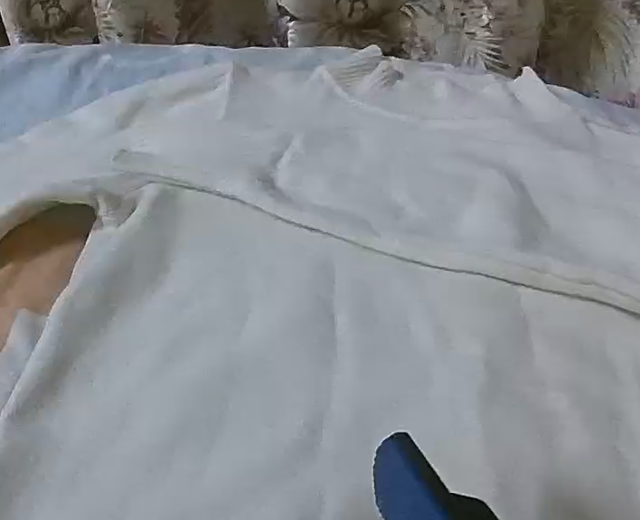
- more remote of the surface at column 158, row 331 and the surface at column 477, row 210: the surface at column 477, row 210
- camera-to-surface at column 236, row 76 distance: 388 millimetres
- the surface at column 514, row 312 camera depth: 253 millimetres
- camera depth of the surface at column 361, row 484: 190 millimetres
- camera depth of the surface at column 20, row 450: 182 millimetres
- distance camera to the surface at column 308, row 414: 210 millimetres
